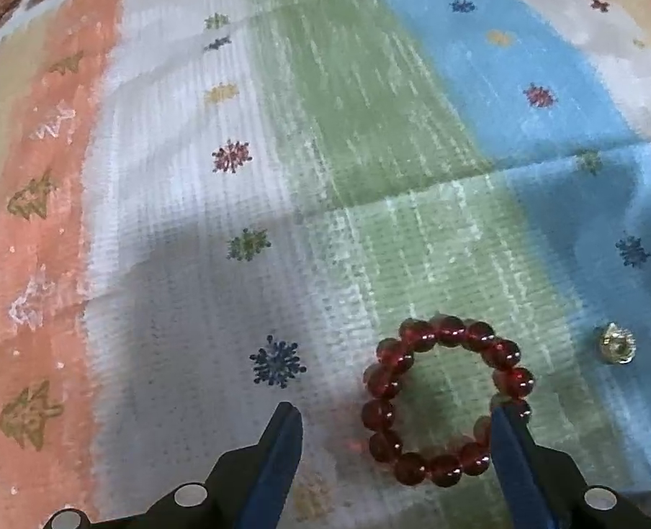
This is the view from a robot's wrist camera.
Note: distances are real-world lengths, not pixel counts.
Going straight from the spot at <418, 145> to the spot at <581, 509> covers 0.201 m.
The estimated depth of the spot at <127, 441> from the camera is 0.167 m.
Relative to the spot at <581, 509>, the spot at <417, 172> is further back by 0.159 m.
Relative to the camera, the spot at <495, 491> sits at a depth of 0.151 m.
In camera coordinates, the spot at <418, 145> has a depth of 0.231 m.
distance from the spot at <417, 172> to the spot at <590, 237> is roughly 0.097 m
